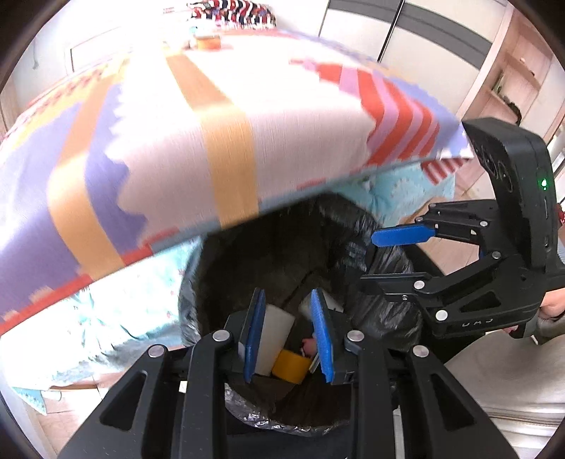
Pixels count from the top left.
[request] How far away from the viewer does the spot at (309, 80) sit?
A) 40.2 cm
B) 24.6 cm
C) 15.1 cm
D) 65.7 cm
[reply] C
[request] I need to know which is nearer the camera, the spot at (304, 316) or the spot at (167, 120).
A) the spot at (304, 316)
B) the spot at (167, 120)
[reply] B
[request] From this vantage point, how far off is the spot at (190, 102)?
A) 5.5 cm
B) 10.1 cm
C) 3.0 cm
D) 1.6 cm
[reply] B
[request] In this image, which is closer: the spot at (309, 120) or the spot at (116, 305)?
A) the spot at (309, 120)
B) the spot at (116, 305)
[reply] A
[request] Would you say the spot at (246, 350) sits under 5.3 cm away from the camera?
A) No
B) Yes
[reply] A
